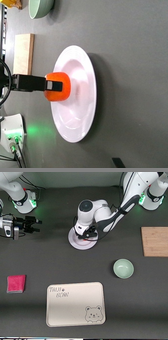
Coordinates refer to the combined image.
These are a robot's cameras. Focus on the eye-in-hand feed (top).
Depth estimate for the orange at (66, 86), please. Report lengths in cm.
Around 41.2 centimetres.
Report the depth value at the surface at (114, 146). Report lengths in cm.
Estimated at 34.9 centimetres.
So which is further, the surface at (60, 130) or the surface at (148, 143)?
The surface at (60, 130) is the more distant one.
